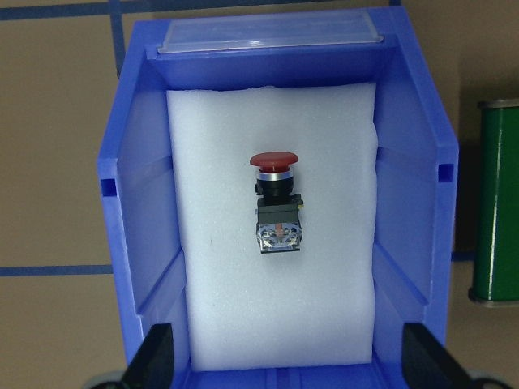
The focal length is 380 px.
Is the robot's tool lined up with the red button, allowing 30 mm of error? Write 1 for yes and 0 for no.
0
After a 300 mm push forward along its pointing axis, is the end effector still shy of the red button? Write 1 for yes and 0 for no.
0
